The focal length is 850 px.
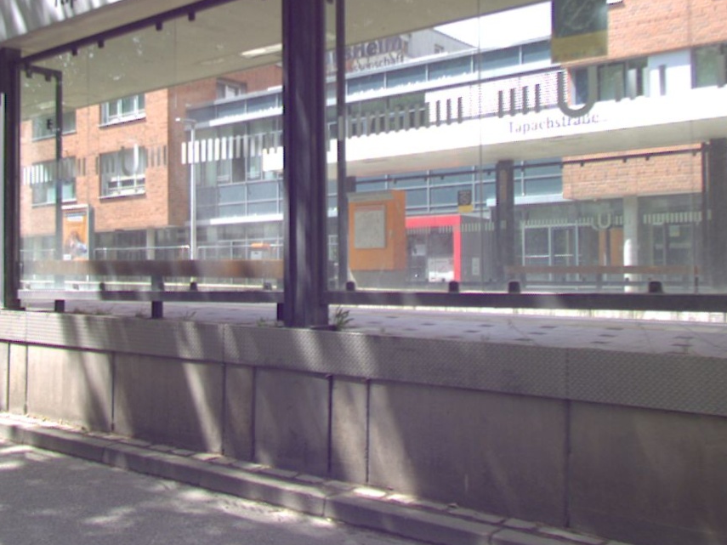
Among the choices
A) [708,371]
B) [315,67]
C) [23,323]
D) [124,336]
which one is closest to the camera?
[708,371]

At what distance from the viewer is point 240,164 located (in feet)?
18.8

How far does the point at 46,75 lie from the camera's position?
7.77m

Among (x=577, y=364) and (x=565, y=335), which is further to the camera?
(x=565, y=335)

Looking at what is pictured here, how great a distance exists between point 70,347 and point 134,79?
11.0 ft

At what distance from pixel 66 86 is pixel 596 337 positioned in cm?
639

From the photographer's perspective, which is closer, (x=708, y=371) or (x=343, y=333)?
(x=708, y=371)

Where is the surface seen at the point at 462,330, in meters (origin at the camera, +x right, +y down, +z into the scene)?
(0.61, 0.35, 5.48)

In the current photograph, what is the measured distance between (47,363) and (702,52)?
57.7ft

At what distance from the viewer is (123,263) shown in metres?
6.60

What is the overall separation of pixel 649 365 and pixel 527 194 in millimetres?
1068

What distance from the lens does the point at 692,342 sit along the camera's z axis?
4.69m

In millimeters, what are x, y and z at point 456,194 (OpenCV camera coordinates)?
(501, -429, 4805)

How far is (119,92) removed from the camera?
9.40 meters

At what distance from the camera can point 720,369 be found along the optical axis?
3.91 meters

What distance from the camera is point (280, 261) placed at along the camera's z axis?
5.66 metres

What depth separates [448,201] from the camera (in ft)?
16.0

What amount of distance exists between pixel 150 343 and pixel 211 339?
63 centimetres

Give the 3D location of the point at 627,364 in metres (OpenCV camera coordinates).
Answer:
(1.22, 0.41, 4.18)

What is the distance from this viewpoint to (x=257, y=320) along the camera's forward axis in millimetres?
6407

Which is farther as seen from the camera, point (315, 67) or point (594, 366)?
point (315, 67)

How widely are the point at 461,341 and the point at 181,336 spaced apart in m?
2.19

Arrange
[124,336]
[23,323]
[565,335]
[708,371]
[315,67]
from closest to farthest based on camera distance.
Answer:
[708,371] → [565,335] → [315,67] → [124,336] → [23,323]
